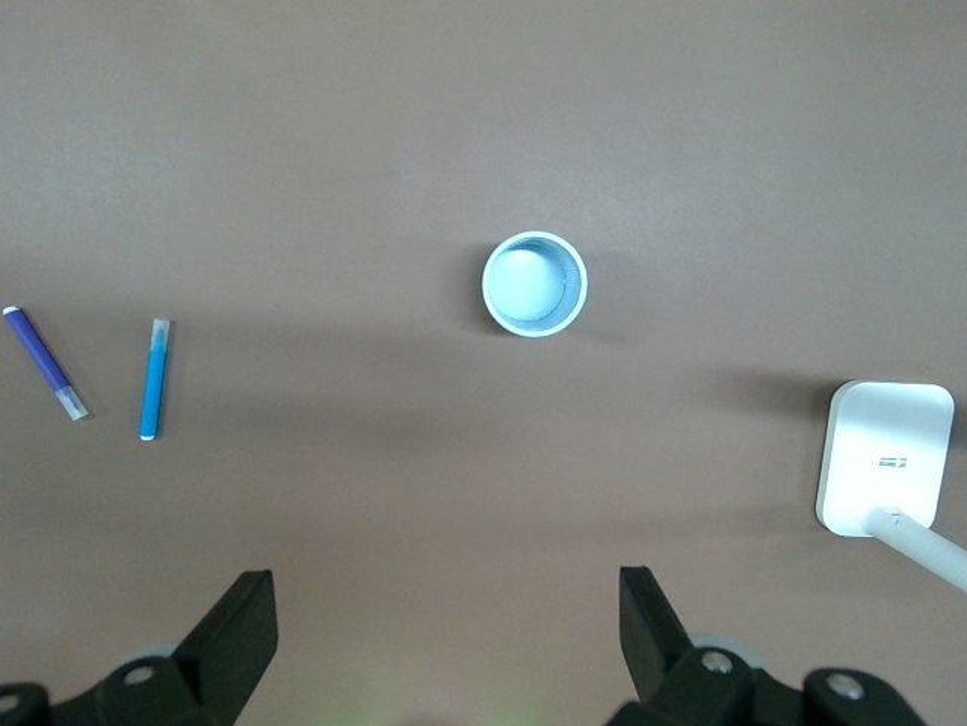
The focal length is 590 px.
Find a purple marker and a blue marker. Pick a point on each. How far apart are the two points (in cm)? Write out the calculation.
Purple marker: pixel (15, 316), depth: about 59.9 cm
Blue marker: pixel (159, 331), depth: about 60.6 cm
Difference across the image: about 14.6 cm
Depth difference = 60.6 - 59.9 = 0.7 cm
Straight-line distance = sqrt(difference across the image^2 + depth difference^2) = sqrt(14.6^2 + 0.7^2) = 14.6 cm
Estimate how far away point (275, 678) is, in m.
0.68
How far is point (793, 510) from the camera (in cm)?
63.4
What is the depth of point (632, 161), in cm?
57.5
